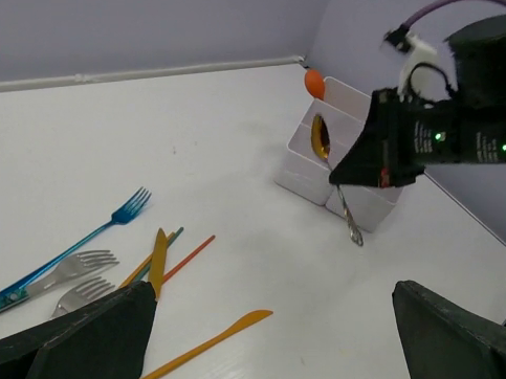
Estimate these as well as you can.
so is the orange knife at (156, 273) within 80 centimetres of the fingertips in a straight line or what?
Yes.
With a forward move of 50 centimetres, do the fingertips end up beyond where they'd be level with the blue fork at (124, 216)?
Yes.
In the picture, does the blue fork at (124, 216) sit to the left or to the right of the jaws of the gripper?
left
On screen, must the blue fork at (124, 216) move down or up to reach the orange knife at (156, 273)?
down
